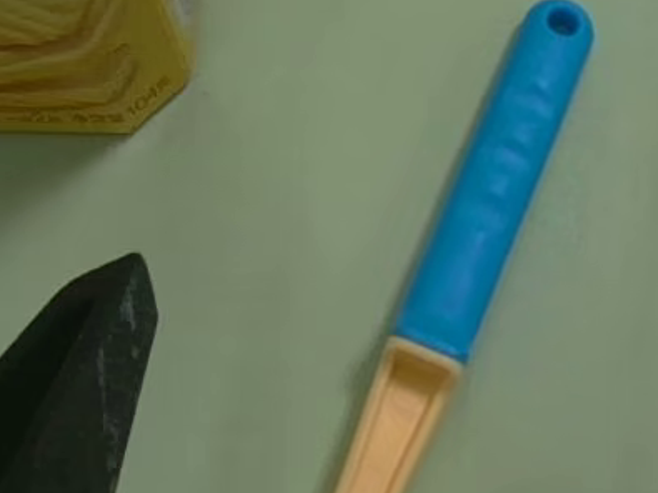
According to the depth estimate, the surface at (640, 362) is 19.7 cm from the camera.
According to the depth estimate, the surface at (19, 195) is 20.7 cm from the camera.
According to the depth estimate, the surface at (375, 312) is 20.0 cm from the camera.
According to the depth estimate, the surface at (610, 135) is 20.8 cm from the camera.
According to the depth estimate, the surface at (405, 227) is 20.4 cm from the camera.
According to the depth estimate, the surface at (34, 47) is 16.8 cm from the camera.
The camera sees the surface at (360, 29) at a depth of 21.3 cm.
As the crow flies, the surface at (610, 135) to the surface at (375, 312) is 5.8 cm.
